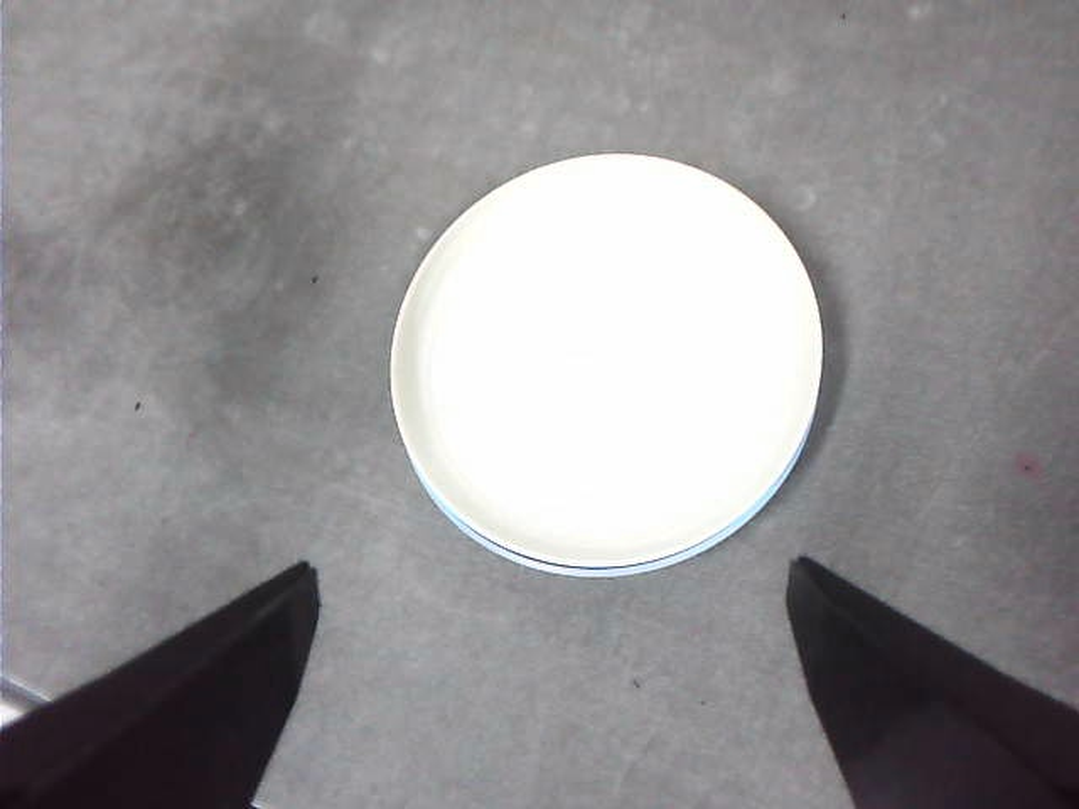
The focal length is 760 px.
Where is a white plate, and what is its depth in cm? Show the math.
Position in the image: (604, 361)
Edges: (391, 364), (820, 364)
Span in the image = 820 - 391 = 429 px
Real span ≈ 20.8 cm
Distance = focal length * real span / span in the image = 760 * 20.8 / 429 = 36.8 cm
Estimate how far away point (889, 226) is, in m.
0.386
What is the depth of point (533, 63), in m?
0.473
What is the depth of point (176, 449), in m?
0.419
